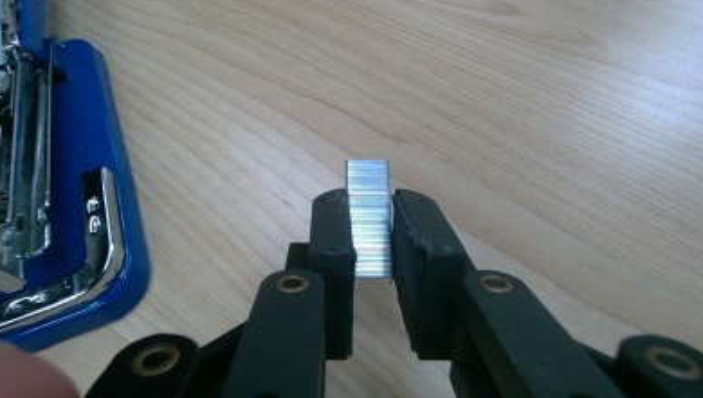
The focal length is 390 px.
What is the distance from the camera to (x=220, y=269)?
13.3 cm

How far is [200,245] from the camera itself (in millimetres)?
138

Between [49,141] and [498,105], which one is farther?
[498,105]

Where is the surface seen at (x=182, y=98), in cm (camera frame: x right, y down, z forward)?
(-7.5, -4.5, 17.1)

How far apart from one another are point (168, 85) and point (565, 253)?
0.572 ft

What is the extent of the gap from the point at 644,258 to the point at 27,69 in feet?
0.752

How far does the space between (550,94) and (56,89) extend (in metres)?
0.206

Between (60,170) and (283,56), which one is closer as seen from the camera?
(60,170)

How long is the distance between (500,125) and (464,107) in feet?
0.053

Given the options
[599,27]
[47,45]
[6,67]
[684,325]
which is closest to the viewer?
[684,325]

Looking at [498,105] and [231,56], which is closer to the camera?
[498,105]

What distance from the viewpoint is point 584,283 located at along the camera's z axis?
12.6 centimetres

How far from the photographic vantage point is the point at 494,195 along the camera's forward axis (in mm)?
142

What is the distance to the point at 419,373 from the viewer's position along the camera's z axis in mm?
115

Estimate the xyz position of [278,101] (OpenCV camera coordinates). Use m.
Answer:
(-0.031, -0.042, 0.167)

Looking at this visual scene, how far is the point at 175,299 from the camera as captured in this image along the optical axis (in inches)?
5.08

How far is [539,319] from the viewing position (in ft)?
0.199

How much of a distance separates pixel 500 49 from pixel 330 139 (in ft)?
0.290

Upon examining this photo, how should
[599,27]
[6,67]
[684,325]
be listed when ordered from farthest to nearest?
[599,27]
[6,67]
[684,325]

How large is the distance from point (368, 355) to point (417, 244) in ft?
0.187

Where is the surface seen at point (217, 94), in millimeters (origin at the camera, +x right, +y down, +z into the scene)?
(-59, -46, 171)

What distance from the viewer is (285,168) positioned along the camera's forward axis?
0.497 ft

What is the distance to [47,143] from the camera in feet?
0.437
